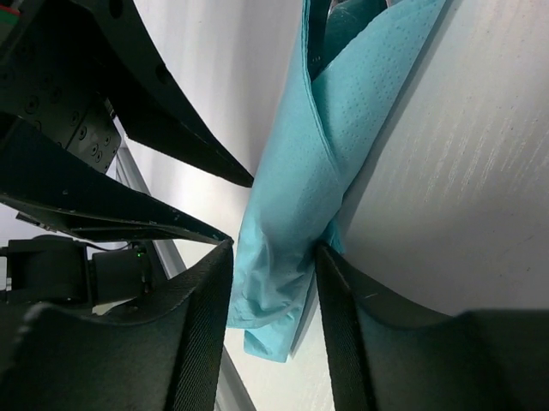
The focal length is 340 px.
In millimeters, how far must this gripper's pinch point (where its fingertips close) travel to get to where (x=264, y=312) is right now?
31

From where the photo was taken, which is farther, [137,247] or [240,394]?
[137,247]

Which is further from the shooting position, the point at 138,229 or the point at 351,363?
the point at 138,229

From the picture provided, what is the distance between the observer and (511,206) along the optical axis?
87mm

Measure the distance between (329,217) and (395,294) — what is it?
51mm

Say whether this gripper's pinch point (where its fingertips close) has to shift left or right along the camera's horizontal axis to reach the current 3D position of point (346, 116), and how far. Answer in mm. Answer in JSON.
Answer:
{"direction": "right", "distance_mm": 24}

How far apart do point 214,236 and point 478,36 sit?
0.146 meters

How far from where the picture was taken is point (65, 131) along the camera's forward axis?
0.144 metres

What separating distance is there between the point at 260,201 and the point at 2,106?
0.309 ft

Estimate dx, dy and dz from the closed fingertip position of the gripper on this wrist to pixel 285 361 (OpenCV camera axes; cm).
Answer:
(0.5, 6.2, 2.1)

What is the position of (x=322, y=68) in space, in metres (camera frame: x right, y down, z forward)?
(0.016, -0.051, 0.122)

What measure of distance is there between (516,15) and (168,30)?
1.087 ft

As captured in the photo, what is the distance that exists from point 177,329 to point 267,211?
7.5 cm

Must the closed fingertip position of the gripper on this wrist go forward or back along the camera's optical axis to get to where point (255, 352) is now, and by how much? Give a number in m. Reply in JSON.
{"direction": "forward", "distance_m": 0.030}

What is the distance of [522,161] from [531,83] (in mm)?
19

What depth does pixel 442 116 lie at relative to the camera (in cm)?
10.1

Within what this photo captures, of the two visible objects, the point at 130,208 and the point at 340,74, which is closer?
the point at 340,74

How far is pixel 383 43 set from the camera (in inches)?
3.93

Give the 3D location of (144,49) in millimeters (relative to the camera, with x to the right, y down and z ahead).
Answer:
(-56, -67, 139)

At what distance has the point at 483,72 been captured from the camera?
91 millimetres

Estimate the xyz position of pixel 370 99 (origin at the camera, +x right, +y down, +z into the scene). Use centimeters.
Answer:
(3.0, -3.5, 10.8)

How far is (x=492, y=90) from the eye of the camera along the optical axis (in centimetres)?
8.9

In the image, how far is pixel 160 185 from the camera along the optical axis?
39.6cm

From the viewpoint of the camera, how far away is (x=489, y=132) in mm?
90

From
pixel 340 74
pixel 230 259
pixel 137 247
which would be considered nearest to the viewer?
pixel 340 74

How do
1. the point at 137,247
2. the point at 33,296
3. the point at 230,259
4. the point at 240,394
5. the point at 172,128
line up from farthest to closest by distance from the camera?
1. the point at 137,247
2. the point at 33,296
3. the point at 240,394
4. the point at 172,128
5. the point at 230,259

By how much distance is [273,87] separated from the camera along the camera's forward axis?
0.180m
